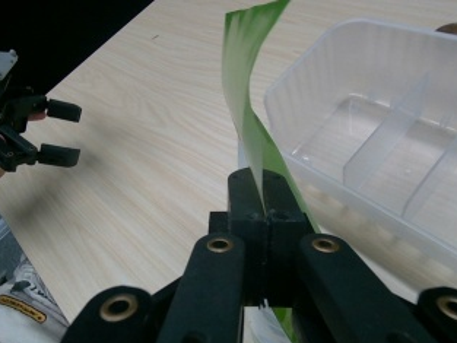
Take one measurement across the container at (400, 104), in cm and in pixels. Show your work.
Physical size ≈ 21.3 cm
Edges: (400, 25), (400, 275)
Apparent size = 275 − 25 = 250 px
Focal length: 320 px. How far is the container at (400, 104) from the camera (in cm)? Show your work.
Distance = focal length × physical size / apparent size = 320 × 21.3 / 250 = 27.3 cm
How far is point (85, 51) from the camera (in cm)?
109.1
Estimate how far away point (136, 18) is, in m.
0.644
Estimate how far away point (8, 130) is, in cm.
33.2
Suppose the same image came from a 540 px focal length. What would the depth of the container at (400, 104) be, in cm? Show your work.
Distance = focal length × physical size / apparent size = 540 × 21.3 / 250 = 46.0 cm
